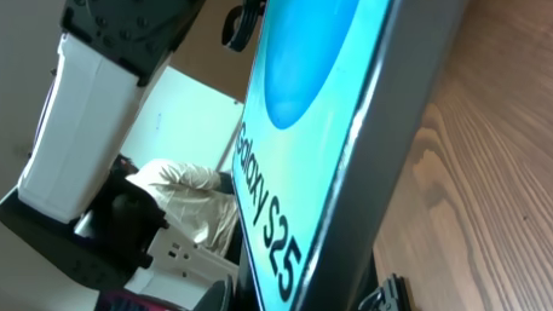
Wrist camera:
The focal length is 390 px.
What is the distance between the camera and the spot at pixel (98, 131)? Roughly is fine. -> 28 cm.
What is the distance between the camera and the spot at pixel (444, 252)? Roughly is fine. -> 53 cm.
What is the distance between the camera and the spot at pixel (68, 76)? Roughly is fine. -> 25 cm.
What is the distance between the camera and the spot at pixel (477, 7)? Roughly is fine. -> 73 cm.
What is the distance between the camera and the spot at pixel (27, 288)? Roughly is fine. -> 332 cm.
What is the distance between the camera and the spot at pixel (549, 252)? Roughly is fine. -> 38 cm.
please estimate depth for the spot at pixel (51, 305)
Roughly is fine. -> 338 cm.
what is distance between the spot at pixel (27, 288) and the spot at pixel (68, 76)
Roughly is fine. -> 387 cm.
